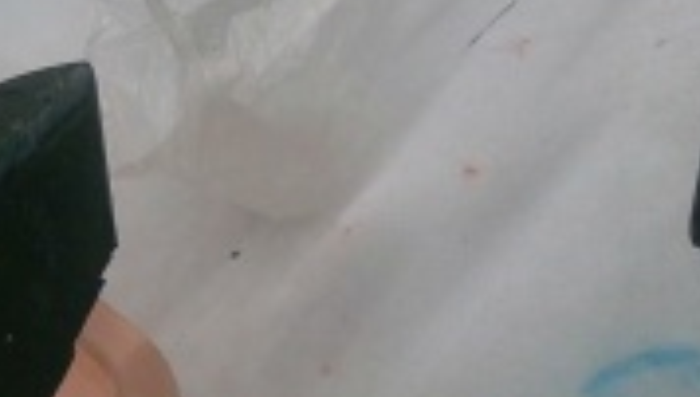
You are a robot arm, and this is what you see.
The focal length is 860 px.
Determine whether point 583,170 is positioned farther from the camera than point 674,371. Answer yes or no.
Yes.
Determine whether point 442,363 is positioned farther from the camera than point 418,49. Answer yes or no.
No.
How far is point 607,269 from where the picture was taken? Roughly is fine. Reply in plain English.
Looking through the camera, point 607,269 is about 185 mm away.
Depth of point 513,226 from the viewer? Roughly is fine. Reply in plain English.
The scene depth at point 513,226 is 199 mm.
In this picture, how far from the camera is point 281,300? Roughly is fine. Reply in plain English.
In this image, the depth of point 281,300 is roughly 206 mm.
